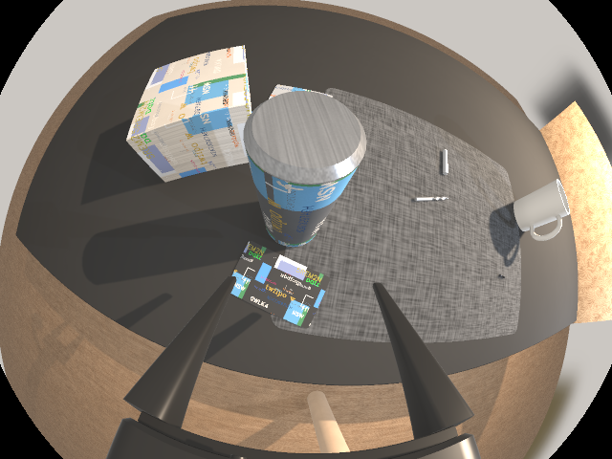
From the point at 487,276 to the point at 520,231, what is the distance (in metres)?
0.171

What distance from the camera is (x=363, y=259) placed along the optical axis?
20.3cm

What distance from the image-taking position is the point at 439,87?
0.327 meters

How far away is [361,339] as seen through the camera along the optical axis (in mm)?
181

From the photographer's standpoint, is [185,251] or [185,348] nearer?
[185,348]

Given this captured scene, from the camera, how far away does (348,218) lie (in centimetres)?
21.3

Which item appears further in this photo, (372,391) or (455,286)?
(372,391)

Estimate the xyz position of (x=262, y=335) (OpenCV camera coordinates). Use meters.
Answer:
(-0.040, 0.098, 0.174)

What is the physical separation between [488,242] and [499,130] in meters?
0.379

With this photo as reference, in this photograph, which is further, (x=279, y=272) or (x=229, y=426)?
(x=229, y=426)

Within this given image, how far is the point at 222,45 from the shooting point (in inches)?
11.49

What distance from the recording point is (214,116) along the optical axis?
13.9cm

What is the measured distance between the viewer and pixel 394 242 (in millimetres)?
211

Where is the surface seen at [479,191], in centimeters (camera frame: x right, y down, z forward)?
(28.3, -6.2, 25.3)

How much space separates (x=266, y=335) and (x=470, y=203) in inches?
12.75

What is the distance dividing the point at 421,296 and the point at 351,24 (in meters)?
0.692

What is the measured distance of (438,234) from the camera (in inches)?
8.69
